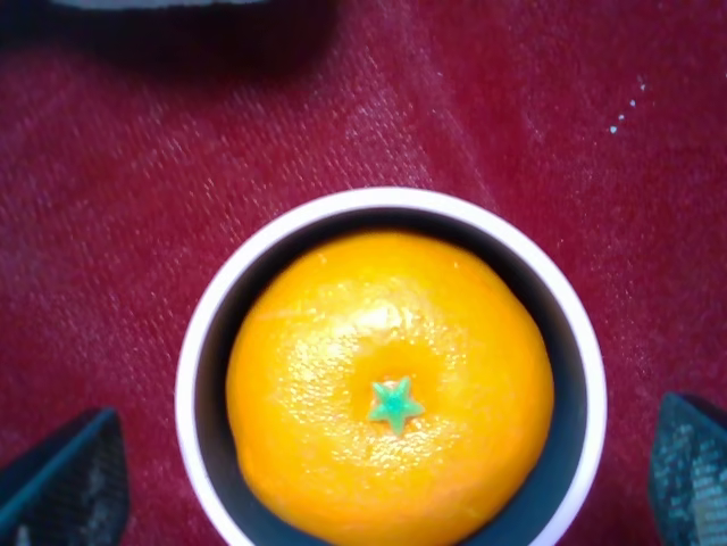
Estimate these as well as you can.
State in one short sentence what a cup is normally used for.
A cup is normally used for holding drinks.
The orange at <386, 388> — depth, in millimetres?
Around 135 mm.
Which one is more in the foreground, pixel <412, 397> or pixel <84, 192>?
Pixel <412, 397>.
How far off is pixel <342, 415> from whoever took this picture, in millimetres?
Around 136 mm.
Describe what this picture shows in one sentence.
An orange fruit-like object with a green star-shaped mark sits in a round white-rimmed container on a dark red cloth.
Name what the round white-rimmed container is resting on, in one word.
Cloth
Is the separation between the cup at <200, 342> and the camera under 300 mm? (yes/no)
Yes.
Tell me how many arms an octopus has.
Eight arms
